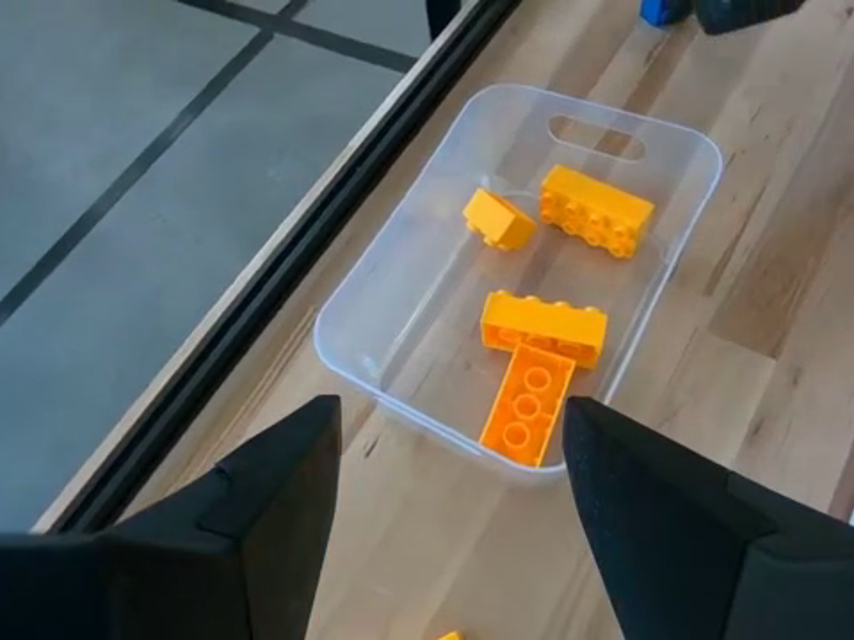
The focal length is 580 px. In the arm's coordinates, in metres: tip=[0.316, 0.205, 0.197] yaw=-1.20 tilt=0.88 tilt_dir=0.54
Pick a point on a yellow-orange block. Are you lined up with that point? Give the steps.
Yellow-orange block: at (593, 210)
Spot straight below the gripper: (516, 566)
Gap right in the image ≈ 0.063 m
Gap up in the image ≈ 0.190 m
Image right, in the arm's axes = (cos(yaw), sin(yaw)) = (cos(-1.20), sin(-1.20)) = (0.362, -0.932)
Image up, in the arm's axes = (-sin(yaw), cos(yaw)) = (0.932, 0.362)
Move = gap right × image right + gap up × image up = 0.063 × (0.362, -0.932) + 0.190 × (0.932, 0.362) = (0.200, 0.010) m
Target = tip + move = (0.316, 0.205) + (0.200, 0.010) = (0.516, 0.215) m
Distance to move = √(0.200² + 0.010²) = 0.200 m
Lined up (within 0.02 m)? 0.200 ≥ 0.02, so no
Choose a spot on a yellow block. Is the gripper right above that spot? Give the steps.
Yellow block: at (499, 221)
Spot straight below the gripper: (516, 566)
Gap right in the image ≈ 0.008 m (as if seen from straight overhead; perspective puts the point's pixel left of the landing spot)
Gap up in the image ≈ 0.187 m
Image right, in the arm's axes = (cos(yaw), sin(yaw)) = (cos(-1.20), sin(-1.20)) = (0.362, -0.932)
Image up, in the arm's axes = (-sin(yaw), cos(yaw)) = (0.932, 0.362)
Move = gap right × image right + gap up × image up = 0.008 × (0.362, -0.932) + 0.187 × (0.932, 0.362) = (0.177, 0.060) m
Target = tip + move = (0.316, 0.205) + (0.177, 0.060) = (0.493, 0.265) m
Distance to move = √(0.177² + 0.060²) = 0.187 m
Lined up (within 0.02 m)? 0.187 ≥ 0.02, so no
